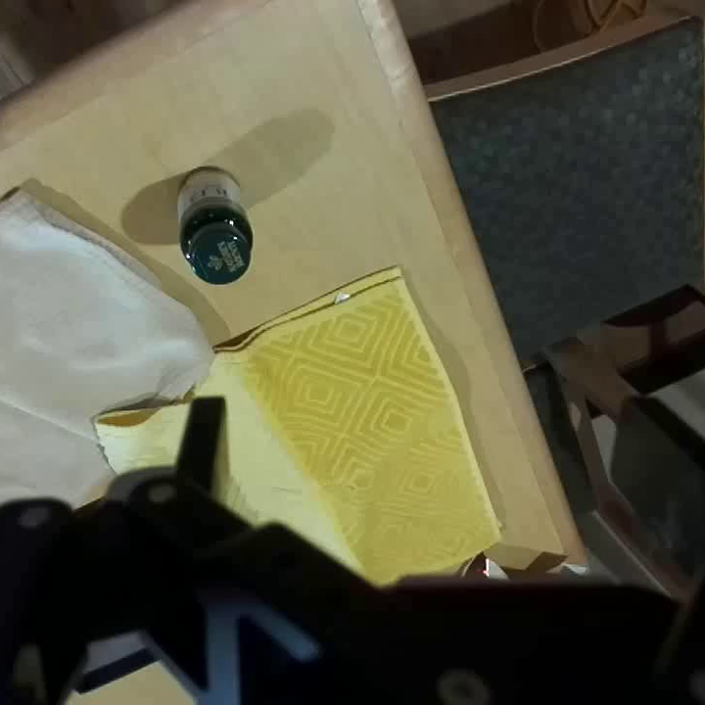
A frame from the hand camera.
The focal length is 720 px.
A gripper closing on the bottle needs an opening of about 46 mm.
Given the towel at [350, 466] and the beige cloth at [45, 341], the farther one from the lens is the towel.
